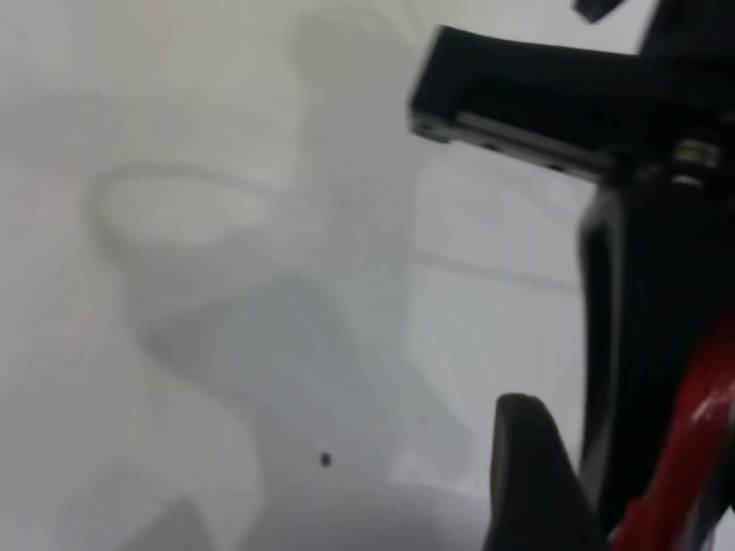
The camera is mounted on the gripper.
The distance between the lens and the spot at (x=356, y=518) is 24.9cm.
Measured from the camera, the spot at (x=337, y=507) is 24.7cm away.
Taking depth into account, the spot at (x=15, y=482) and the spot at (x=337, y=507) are 10.2cm apart.
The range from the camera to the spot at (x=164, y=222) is 26.0cm.
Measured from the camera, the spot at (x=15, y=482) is 19.9cm away.
